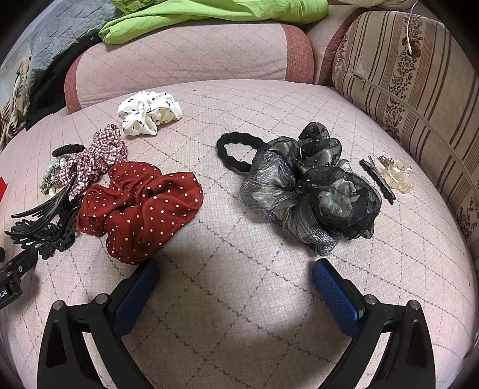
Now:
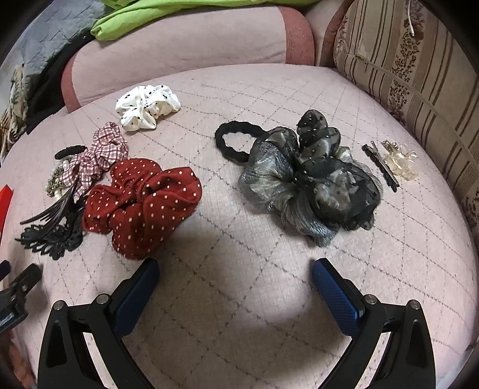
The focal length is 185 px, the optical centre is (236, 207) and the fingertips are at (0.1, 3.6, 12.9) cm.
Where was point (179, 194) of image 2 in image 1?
[180, 199]
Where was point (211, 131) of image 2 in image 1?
[212, 141]
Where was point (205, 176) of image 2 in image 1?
[205, 184]
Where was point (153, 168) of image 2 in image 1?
[154, 172]
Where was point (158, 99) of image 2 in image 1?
[162, 105]
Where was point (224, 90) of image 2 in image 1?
[226, 103]
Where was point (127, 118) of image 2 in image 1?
[129, 122]
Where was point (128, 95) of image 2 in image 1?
[131, 99]
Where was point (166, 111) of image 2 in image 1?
[167, 119]
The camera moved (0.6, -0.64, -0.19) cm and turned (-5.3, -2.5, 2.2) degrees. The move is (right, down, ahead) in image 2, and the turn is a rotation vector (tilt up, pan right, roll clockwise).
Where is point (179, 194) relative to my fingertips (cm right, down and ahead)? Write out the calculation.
Match in image 1: (180, 199)
Lens distortion: small
Without the rotation = (180, 199) rotated by (5.3, 2.5, -2.2) degrees = (188, 184)
Parallax in y = 184 - 194 = -10 px
Pixels from centre = 184 - 207 = -23 px
Depth = (focal length · move down - pixels from centre · move ahead) / parallax = (185 · (-0.64) - (-23) · (-0.19)) / (-10) = (-118.4 - 4.37) / (-10) = -122.77 / (-10) = 12.3 cm
Right of the camera ≈ -3.9 cm
Down from the camera ≈ -0.8 cm
Offset = (right, down, depth) - fingertips = (-3.9, -0.8, 12.3) - (0.1, 3.6, 12.9) = (-4.0, -4.4, -0.6) cm
If I closed now, would that point be between the fingertips? no
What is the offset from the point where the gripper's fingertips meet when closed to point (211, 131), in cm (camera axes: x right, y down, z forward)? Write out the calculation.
Match in image 1: (212, 141)
Lens distortion: small
Without the rotation = (212, 141) rotated by (5.3, 2.5, -2.2) degrees = (216, 122)
Parallax in y = 122 - 131 = -9 px, too small to triangulate
Estimated depth ≈ 18.4 cm
Right of the camera ≈ -2.7 cm
Down from the camera ≈ -8.0 cm
Offset = (right, down, depth) - fingertips = (-2.7, -8.0, 18.4) - (0.1, 3.6, 12.9) = (-2.8, -11.6, 5.5) cm
If I closed now, would that point be between the fingertips? no
